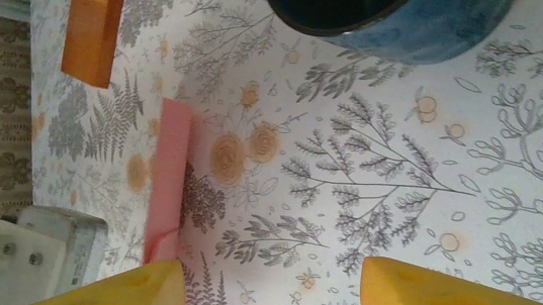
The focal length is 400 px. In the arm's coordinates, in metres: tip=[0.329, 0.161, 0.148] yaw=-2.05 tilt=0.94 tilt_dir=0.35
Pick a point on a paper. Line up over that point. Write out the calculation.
Paper: pixel (169, 179)
Going straight down, the gripper lands at: (470, 226)
Gap right in the image ≈ -0.224 m
Gap up in the image ≈ 0.026 m
Image right, in the arm's axes = (cos(yaw), sin(yaw)) = (cos(-2.05), sin(-2.05)) = (-0.461, -0.887)
Image up, in the arm's axes = (-sin(yaw), cos(yaw)) = (0.887, -0.461)
Move = gap right · image right + gap up · image up = -0.224 · (-0.461, -0.887) + 0.026 · (0.887, -0.461) = (0.126, 0.187) m
Goal = tip + move = (0.329, 0.161) + (0.126, 0.187) = (0.455, 0.348) m
Distance to move = √(0.126² + 0.187²) = 0.225 m
Lined up before the move (within 0.02 m)? 0.225 ≥ 0.02, so no
